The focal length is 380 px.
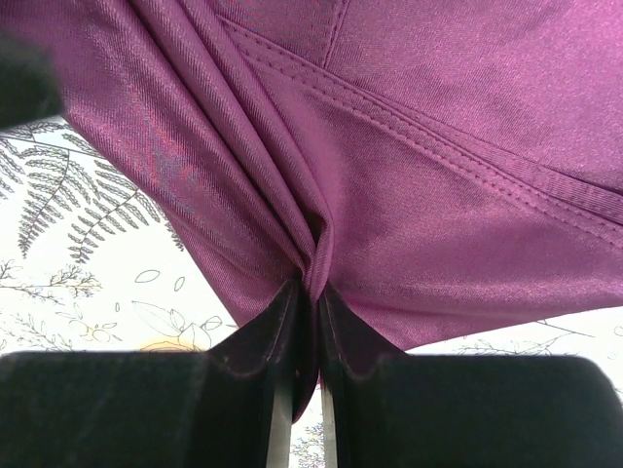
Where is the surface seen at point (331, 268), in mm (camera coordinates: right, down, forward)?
(8, 12, 148)

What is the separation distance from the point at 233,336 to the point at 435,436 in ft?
0.205

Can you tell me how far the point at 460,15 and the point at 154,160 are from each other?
10.3cm

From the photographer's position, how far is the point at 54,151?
0.132 m

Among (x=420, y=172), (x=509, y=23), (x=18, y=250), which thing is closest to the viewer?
(x=509, y=23)

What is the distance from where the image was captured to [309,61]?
0.372 ft

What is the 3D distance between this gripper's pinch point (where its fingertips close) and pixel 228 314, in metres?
0.042

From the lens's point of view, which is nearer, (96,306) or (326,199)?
(326,199)

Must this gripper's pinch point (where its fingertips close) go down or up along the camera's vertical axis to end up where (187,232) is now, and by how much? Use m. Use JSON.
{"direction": "up", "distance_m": 0.021}

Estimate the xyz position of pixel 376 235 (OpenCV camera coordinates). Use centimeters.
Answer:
(2.4, -0.1, 14.1)

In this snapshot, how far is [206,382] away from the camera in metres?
0.042

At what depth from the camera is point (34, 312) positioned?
6.74 inches

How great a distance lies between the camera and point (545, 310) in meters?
0.150

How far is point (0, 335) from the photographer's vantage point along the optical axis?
0.180m

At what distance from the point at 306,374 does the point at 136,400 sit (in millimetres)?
98

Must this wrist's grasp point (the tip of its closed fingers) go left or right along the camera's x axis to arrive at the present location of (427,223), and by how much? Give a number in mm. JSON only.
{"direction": "right", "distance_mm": 43}

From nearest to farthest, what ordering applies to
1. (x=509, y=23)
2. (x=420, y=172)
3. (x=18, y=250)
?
(x=509, y=23) → (x=420, y=172) → (x=18, y=250)

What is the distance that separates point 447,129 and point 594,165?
51 millimetres

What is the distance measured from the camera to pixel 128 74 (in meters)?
0.114

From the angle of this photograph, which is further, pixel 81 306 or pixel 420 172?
pixel 81 306

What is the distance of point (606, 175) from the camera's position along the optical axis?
0.412 ft

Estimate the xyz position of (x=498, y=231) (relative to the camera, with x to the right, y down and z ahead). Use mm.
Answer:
(67, -2, 136)

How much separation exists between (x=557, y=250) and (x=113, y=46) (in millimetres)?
160

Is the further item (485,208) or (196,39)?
(485,208)

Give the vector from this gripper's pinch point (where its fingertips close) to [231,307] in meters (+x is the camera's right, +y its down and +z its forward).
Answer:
(-0.032, 0.010, 0.010)

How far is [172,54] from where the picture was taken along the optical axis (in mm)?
111

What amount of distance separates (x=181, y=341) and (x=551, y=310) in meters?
0.159
